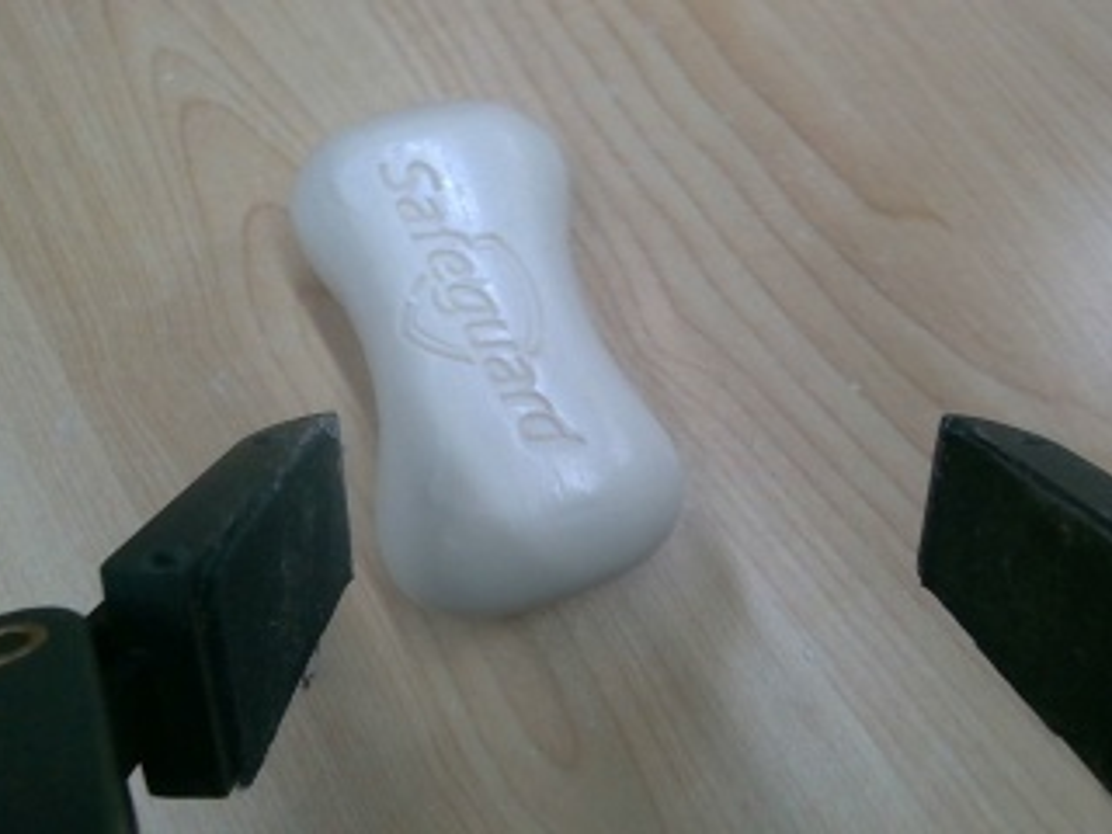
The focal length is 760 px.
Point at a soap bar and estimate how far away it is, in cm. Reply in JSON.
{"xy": [529, 460], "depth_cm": 11.6}
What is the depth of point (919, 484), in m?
0.15
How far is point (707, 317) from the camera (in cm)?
15.7
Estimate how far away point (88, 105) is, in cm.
15.9
